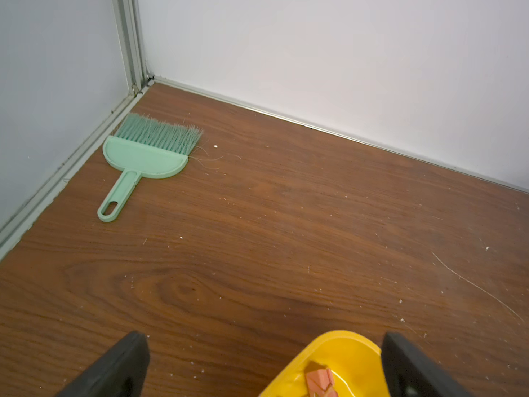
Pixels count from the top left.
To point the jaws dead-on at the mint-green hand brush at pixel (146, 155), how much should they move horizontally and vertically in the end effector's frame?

7.1 inches to the left, 1.1 inches down.

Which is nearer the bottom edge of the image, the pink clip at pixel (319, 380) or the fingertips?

The pink clip at pixel (319, 380).

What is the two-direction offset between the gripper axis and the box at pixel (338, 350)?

2.9 inches to the right, 5.5 inches down.

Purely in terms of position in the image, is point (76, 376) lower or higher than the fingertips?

Lower.

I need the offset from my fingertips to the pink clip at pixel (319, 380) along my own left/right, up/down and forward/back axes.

2.2 inches to the right, 6.6 inches down, 2.9 inches forward.

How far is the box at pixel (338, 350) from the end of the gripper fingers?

7.0 inches.

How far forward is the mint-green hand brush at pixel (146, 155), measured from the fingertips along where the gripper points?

12.0 inches.

